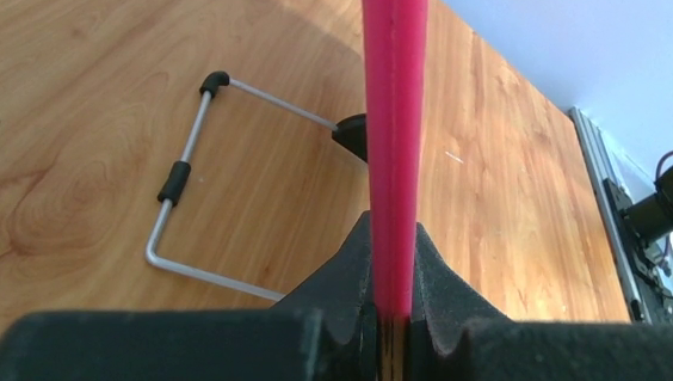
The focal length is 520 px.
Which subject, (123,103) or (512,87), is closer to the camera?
(123,103)

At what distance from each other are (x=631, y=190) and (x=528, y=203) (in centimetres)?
45.2

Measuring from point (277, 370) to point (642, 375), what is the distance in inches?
0.89

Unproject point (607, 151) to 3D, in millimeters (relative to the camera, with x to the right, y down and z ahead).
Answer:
(520, -75, 932)

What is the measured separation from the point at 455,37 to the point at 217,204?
542 mm

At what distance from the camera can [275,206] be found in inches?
13.39

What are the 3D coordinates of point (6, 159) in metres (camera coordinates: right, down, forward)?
(-0.152, -0.015, 0.255)

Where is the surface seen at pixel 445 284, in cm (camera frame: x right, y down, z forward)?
(2.0, 1.7, 9.1)

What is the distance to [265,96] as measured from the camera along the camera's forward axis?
0.392 metres

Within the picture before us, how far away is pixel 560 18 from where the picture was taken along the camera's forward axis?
86.5cm

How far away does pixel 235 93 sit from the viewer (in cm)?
37.5

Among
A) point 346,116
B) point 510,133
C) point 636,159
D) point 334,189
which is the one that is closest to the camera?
point 334,189

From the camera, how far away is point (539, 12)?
2.839 ft

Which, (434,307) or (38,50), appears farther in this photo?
(38,50)

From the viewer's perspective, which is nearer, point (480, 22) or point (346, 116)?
point (346, 116)

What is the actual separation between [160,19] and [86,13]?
5.1 cm

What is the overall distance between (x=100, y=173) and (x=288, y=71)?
19.4 centimetres

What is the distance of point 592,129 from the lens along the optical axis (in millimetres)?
948

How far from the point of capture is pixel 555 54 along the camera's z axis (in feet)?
2.993

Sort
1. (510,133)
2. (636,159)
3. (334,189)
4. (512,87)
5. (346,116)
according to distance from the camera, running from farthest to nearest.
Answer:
(636,159)
(512,87)
(510,133)
(346,116)
(334,189)

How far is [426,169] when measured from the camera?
1.588 feet

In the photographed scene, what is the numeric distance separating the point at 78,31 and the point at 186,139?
3.51 inches

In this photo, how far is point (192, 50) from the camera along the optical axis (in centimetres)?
37.2
